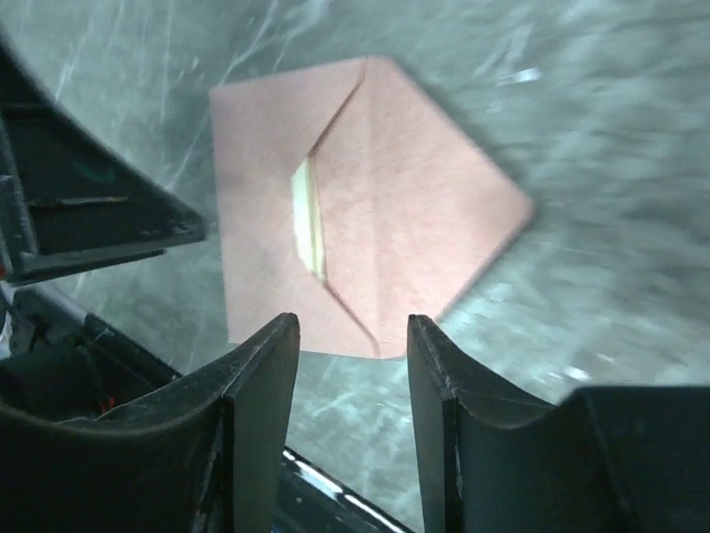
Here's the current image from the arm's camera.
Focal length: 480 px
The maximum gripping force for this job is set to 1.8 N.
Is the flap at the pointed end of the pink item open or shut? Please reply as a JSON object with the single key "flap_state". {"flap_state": "open"}
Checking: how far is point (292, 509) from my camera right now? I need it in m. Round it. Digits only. 0.32
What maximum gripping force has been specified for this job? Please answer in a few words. 1.8 N
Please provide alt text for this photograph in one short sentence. A robotic gripper is positioned near a pink folded paper item on a grey-green marbled surface.
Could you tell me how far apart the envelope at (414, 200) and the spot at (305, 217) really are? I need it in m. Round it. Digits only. 0.07
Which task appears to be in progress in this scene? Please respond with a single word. Manipulation
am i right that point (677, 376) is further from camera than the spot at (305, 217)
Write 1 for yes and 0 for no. 0
